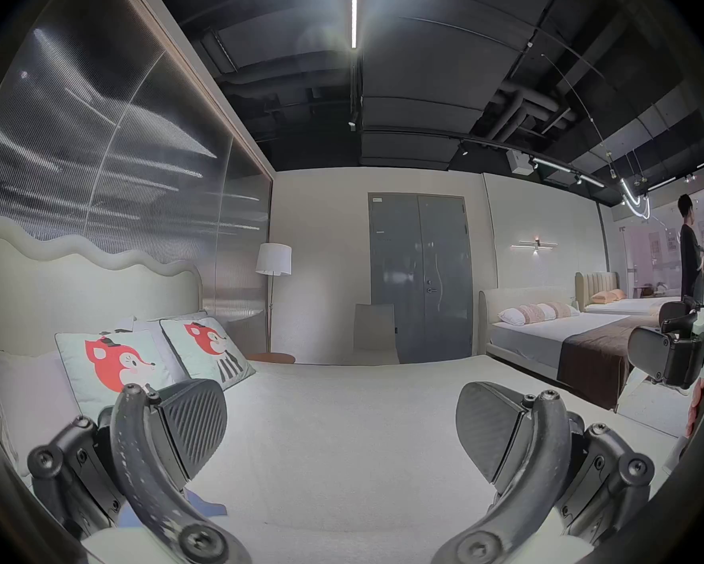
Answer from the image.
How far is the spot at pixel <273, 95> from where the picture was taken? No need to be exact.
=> 236 cm from the camera.
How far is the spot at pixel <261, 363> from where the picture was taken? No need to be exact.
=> 129 cm from the camera.
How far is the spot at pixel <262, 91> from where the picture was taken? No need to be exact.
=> 209 cm from the camera.
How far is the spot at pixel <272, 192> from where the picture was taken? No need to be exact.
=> 299 cm from the camera.
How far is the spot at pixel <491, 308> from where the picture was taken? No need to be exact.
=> 264 cm from the camera.
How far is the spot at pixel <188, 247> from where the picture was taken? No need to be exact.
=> 131 cm from the camera.
